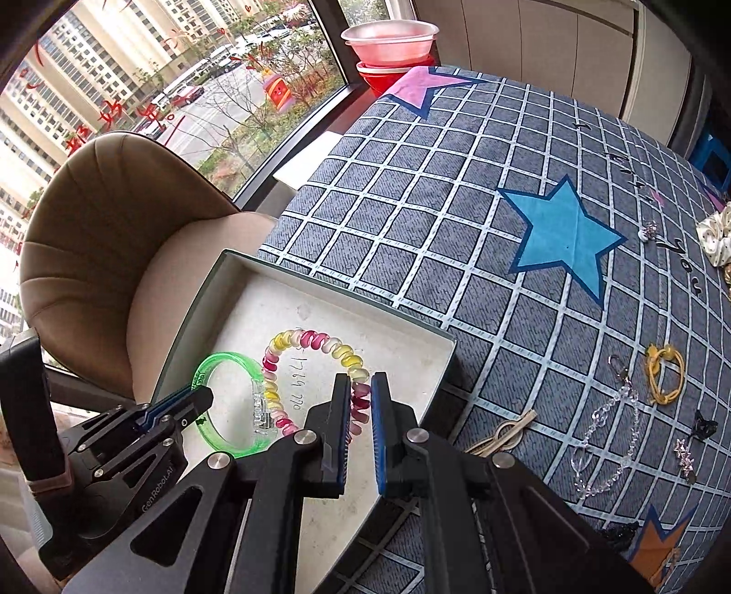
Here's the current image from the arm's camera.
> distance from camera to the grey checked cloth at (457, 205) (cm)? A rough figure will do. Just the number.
22
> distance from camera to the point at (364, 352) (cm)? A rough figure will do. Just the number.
20
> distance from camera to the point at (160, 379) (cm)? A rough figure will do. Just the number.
21
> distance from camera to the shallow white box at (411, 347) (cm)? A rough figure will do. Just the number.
19
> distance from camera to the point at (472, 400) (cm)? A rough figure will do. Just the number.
17
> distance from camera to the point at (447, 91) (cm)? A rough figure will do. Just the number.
29
